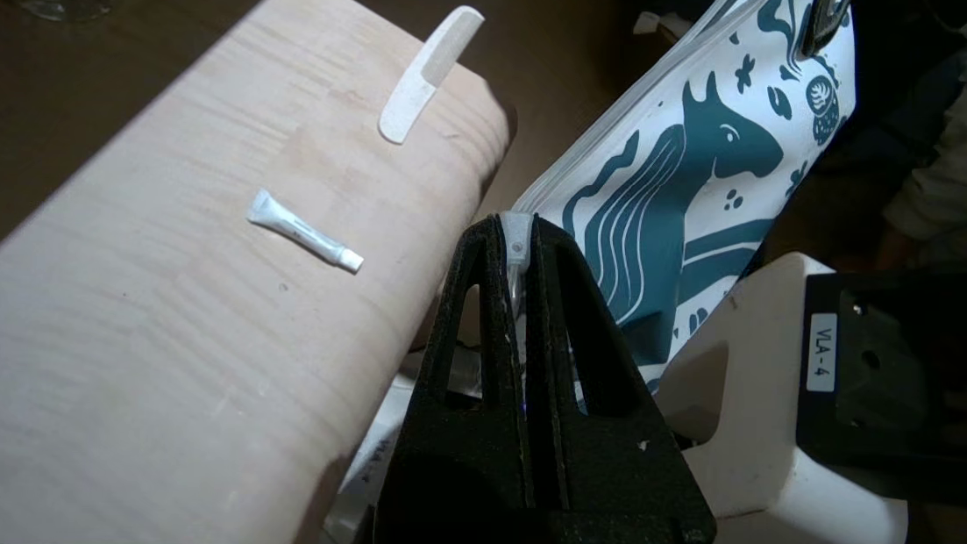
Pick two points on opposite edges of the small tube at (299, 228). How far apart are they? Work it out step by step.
Actual size ≈ 7.2 cm
Opposite edges: (252, 203), (362, 262)
Apparent size = √((362 - 252)² + (262 - 203)²) = 125 px
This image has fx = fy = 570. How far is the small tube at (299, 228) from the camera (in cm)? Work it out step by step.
Depth = focal length · actual size / apparent size = 570 · 7.2 / 125 = 32.8 cm
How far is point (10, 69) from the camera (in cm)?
31.9
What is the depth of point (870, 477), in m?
0.22
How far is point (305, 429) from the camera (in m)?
0.30
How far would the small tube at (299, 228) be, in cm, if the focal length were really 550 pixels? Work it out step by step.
Depth = focal length · actual size / apparent size = 550 · 7.2 / 125 = 31.7 cm
